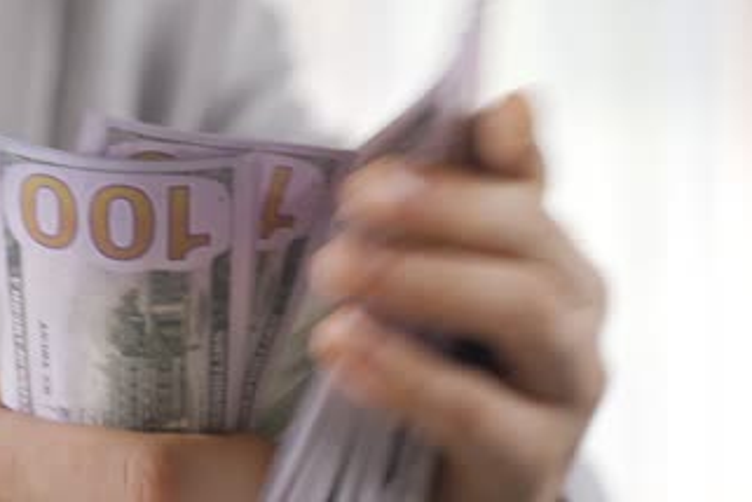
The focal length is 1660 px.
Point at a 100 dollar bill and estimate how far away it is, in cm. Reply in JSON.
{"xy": [270, 219], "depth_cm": 43.8}
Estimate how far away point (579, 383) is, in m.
0.440
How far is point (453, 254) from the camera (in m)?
0.413
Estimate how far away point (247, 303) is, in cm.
44.0
